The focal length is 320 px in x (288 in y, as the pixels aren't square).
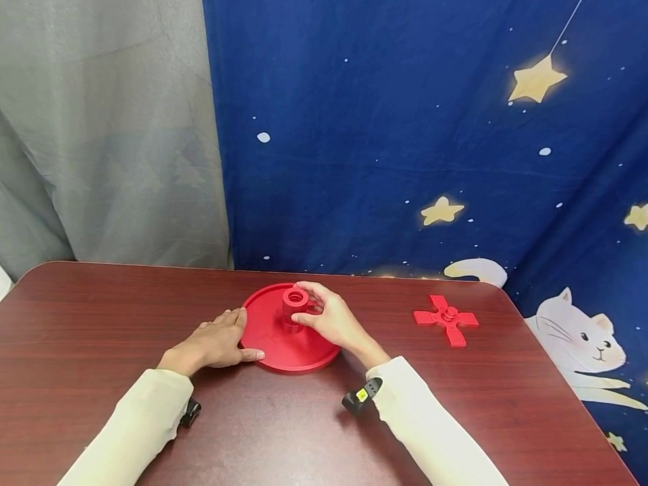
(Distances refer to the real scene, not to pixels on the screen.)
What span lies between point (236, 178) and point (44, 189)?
0.400 meters

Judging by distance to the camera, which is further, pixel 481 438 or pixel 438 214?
pixel 438 214

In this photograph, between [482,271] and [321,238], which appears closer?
[321,238]

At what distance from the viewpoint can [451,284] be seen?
74.8cm

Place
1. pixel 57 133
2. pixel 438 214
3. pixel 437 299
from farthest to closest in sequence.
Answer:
pixel 437 299 > pixel 438 214 > pixel 57 133

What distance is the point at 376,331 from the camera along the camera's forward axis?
59.5cm

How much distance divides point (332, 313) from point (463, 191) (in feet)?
1.085

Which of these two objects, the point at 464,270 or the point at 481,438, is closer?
the point at 481,438

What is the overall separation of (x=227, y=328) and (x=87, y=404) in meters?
0.217

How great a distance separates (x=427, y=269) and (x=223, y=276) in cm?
44.4

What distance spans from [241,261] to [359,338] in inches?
12.45

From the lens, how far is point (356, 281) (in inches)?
27.66

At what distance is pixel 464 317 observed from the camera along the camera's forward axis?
0.647m

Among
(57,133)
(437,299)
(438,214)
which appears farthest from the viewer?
(437,299)

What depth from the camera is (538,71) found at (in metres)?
0.434

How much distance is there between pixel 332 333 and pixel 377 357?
0.069 m

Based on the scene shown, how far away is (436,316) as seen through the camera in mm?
640

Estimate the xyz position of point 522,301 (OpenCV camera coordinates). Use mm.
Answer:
(437, 144, 719)

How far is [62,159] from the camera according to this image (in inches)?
18.65

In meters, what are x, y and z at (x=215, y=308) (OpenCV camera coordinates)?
(-0.200, 0.133, 0.580)

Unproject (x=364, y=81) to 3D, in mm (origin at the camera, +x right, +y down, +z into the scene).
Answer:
(52, -233, 416)

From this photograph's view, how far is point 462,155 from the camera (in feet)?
1.661

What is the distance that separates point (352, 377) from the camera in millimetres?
525
